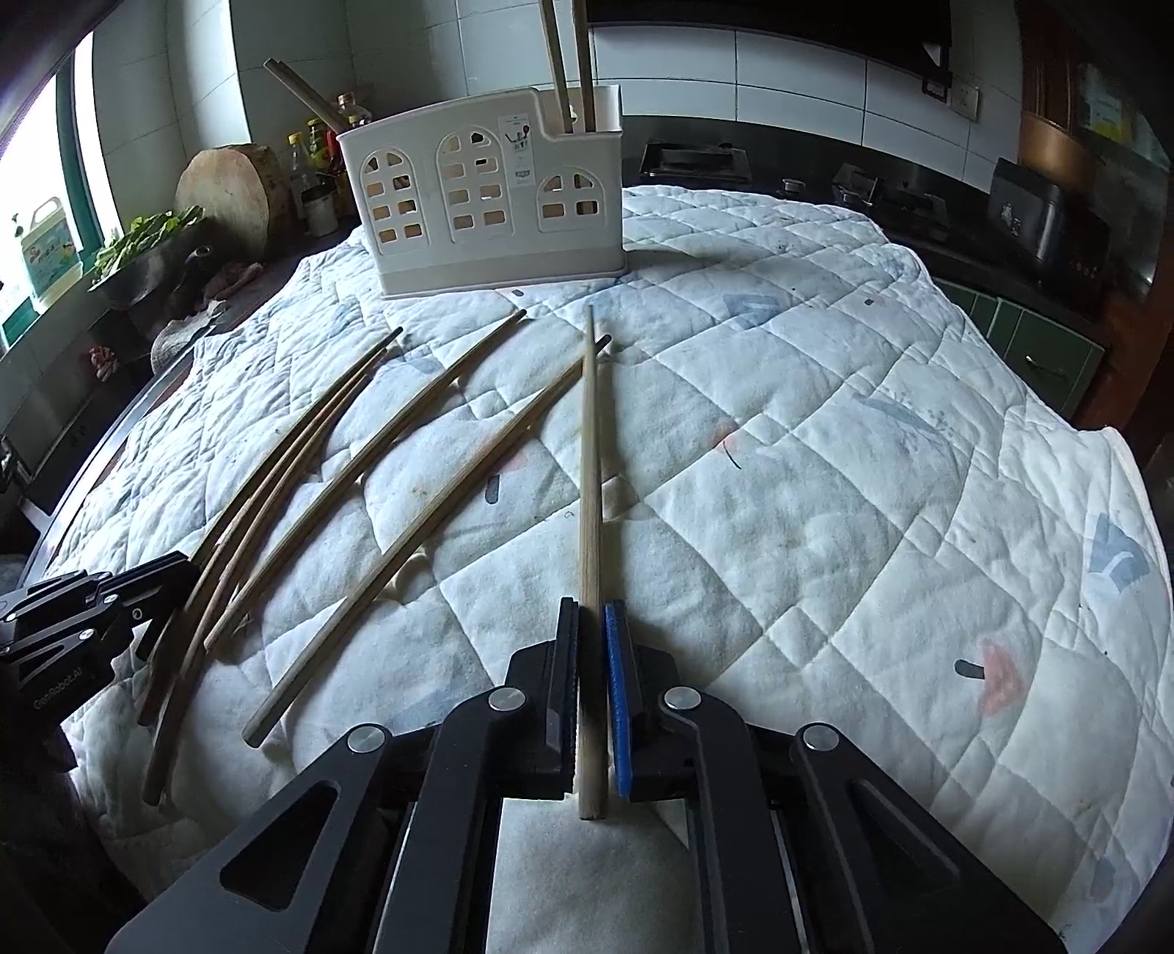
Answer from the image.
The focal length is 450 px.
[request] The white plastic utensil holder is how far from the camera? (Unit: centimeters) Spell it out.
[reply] twenty-four centimetres
